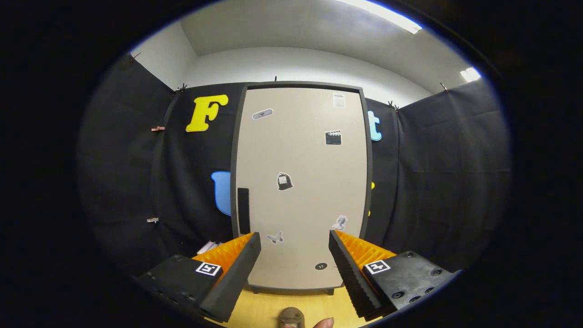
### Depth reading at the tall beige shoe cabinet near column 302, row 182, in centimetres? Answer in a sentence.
The tall beige shoe cabinet near column 302, row 182 sits about 37.6 cm away.

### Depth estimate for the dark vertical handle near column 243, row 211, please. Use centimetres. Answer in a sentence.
The depth is 36.4 cm.

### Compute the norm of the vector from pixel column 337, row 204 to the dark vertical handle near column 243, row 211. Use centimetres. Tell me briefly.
Somewhere around 24.9 cm.

